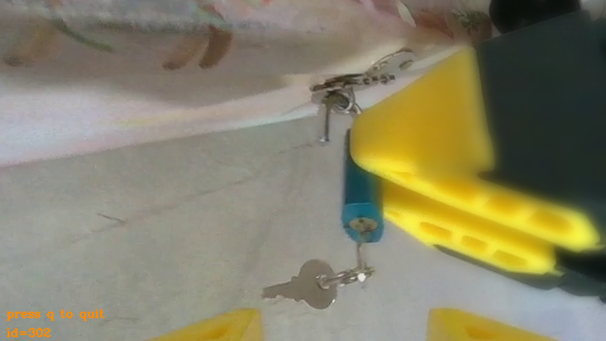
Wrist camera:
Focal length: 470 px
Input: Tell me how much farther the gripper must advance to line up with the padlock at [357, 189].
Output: 1.6 in.
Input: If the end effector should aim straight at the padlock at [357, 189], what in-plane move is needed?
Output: Right by 0.2 in, up by 0.4 in.
